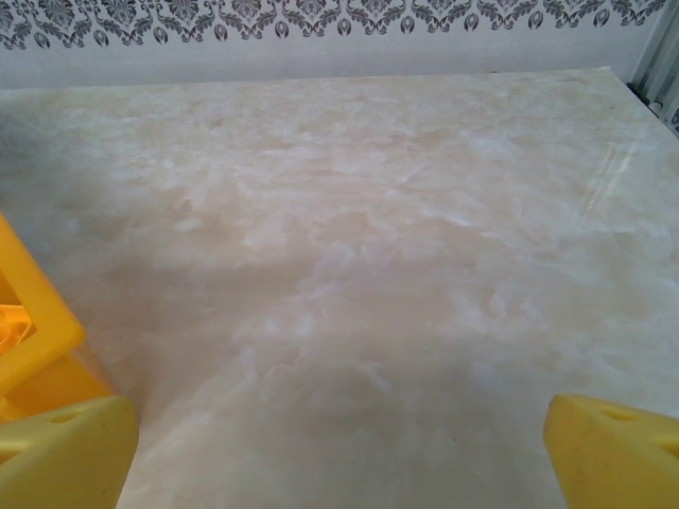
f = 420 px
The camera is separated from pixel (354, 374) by 20 centimetres.
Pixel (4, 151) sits 35 centimetres from the camera.
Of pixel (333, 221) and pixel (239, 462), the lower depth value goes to pixel (239, 462).
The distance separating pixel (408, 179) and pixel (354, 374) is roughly 16 centimetres.
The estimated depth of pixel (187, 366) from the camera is 20 centimetres.
